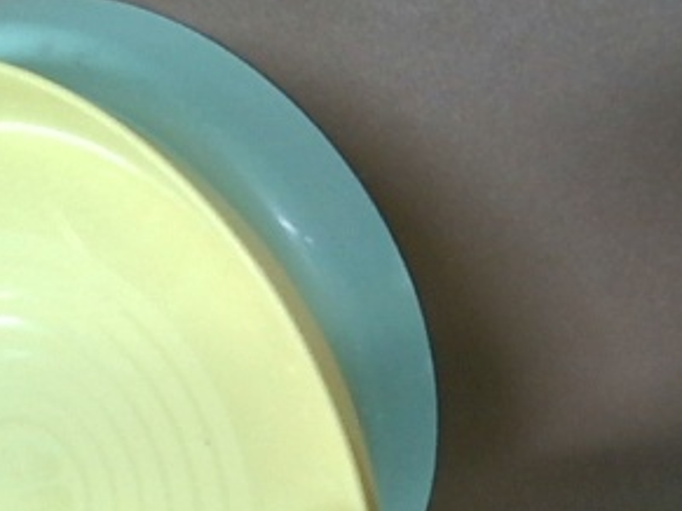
Prompt: Compare the depth of the yellow plate @ (15, 446) and the surface at (547, 263). Which is farther?
Response: The yellow plate @ (15, 446)

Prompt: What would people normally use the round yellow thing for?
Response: It is normally used for serving or holding food.

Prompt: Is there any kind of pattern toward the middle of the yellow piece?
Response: Yes, it has faint concentric rings.

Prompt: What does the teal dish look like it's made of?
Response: It looks like glazed ceramic or smooth plastic.

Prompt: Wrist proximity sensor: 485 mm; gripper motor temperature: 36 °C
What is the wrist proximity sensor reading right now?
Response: The wrist proximity sensor reads 485 mm.

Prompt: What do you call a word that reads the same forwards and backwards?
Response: A palindrome

